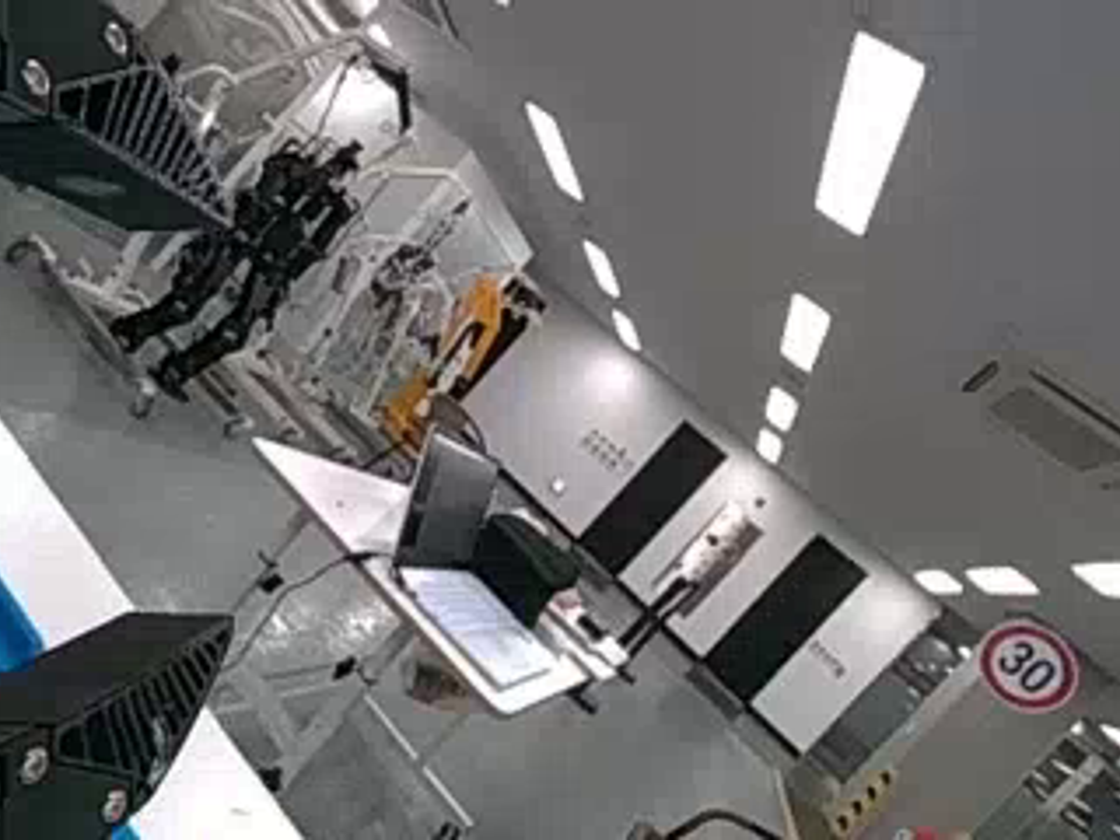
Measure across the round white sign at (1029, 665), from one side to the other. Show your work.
Real size ≈ 43.4 cm
Opposite edges: (1000, 695), (1057, 638)
Size in pixels = sqrt((1057 - 1000)^2 + (695 - 638)^2) = 81 px
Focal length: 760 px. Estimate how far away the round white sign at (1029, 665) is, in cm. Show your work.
Distance from the camera = focal length * real size / size in pixels = 760 * 43.4 / 81 = 407.2 cm
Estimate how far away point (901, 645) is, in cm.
864.1
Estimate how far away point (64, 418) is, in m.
2.560
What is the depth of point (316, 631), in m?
2.608
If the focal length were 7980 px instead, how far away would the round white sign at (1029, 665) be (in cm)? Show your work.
Distance from the camera = focal length * real size / size in pixels = 7980 * 43.4 / 81 = 4275.7 cm
